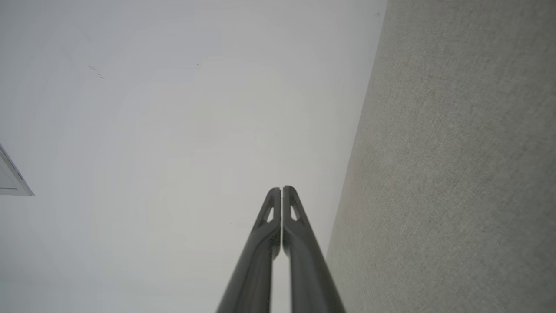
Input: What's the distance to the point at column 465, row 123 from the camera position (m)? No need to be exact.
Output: Somewhere near 0.16 m.
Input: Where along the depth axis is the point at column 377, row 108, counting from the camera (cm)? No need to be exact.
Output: Somewhere near 32 cm.
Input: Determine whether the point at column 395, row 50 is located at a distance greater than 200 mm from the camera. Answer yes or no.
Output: Yes.
